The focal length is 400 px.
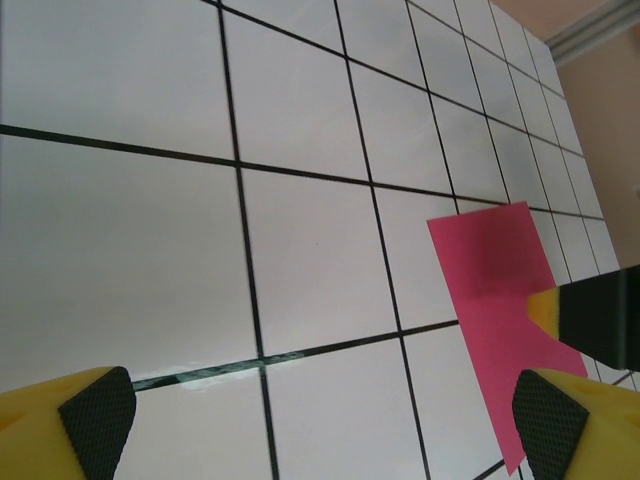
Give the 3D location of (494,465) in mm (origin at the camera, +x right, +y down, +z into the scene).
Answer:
(121, 153, 269)

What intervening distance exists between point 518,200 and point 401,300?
23.1cm

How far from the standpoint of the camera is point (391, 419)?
22.4cm

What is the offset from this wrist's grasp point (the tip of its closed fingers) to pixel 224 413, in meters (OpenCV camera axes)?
(-0.041, 0.039, 0.074)

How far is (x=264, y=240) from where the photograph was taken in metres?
0.204

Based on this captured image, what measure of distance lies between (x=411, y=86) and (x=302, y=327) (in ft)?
0.778

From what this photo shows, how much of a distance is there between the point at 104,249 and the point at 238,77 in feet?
0.403

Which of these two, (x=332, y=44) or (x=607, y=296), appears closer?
(x=607, y=296)

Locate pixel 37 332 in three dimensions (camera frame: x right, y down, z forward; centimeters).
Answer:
(-9.8, 3.1, 13.6)

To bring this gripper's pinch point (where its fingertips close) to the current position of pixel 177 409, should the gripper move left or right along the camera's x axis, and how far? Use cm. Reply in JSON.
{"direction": "left", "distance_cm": 5.8}

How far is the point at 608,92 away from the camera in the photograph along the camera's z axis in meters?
0.635

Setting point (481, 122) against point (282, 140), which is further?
point (481, 122)

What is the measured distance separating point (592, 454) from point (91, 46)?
0.222 m

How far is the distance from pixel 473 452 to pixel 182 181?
0.813 ft

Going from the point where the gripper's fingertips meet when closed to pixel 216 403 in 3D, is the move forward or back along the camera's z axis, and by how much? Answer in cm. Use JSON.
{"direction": "forward", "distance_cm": 7.3}

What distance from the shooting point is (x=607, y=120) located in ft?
2.073

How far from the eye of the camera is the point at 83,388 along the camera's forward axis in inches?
3.08

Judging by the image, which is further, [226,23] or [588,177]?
[588,177]

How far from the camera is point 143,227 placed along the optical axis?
0.550 ft

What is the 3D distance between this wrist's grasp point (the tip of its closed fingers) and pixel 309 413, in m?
0.111

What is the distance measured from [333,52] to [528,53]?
430 millimetres

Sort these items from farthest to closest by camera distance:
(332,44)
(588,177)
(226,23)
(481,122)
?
(588,177), (481,122), (332,44), (226,23)

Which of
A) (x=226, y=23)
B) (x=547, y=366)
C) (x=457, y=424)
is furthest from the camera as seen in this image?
(x=547, y=366)

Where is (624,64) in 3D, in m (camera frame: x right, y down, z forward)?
(0.486, -0.282, 0.622)

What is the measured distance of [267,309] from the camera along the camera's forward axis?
19.4 centimetres

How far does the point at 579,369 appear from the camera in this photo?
39.1 centimetres

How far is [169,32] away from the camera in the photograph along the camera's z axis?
20.2 centimetres
